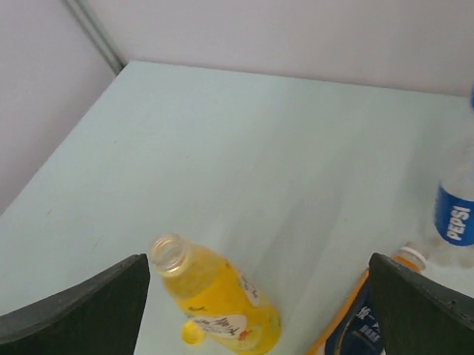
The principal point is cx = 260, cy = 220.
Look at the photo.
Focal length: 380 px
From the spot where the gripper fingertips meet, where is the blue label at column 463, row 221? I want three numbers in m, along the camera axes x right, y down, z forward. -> (0.175, -0.015, 0.171)
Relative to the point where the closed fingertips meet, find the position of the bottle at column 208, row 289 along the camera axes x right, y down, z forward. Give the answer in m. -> (-0.038, 0.036, 0.138)
